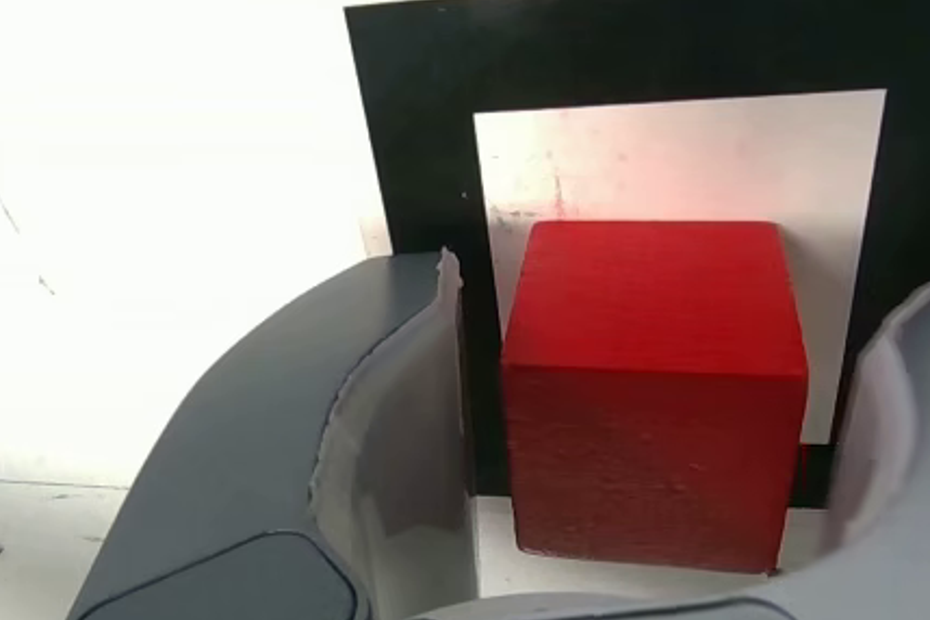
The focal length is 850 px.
For the red cube, the width is 4.0 cm.
